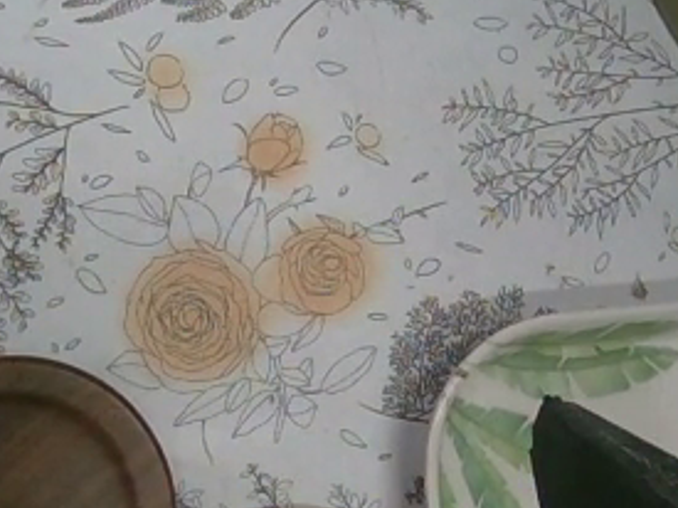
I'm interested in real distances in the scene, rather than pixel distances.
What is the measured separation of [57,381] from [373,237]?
10.2 centimetres

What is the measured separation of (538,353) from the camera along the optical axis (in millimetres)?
301

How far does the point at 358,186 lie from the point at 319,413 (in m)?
0.07

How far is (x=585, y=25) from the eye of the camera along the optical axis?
0.33 metres

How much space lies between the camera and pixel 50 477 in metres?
0.25

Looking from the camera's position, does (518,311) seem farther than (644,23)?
No

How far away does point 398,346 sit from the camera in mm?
293

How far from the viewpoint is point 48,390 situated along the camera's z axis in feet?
0.84

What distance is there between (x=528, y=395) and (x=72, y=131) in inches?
6.19

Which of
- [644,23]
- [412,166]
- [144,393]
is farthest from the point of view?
[644,23]

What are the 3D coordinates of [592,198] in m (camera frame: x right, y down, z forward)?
(0.081, -0.017, 0.318)

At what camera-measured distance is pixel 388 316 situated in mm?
293

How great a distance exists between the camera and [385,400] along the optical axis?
0.29 m

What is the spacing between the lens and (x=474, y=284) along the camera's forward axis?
303mm

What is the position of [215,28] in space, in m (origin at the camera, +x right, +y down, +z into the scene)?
(-0.037, -0.067, 0.288)

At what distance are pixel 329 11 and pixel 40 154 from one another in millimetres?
98

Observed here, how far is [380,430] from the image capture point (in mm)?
288

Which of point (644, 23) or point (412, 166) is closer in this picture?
point (412, 166)

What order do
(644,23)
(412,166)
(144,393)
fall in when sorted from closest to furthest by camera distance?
1. (144,393)
2. (412,166)
3. (644,23)

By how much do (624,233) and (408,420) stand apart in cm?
9.5

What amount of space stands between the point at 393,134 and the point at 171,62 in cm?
7.0

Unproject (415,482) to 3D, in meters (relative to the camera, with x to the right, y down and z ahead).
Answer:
(0.023, 0.068, 0.289)

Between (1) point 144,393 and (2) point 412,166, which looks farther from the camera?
(2) point 412,166
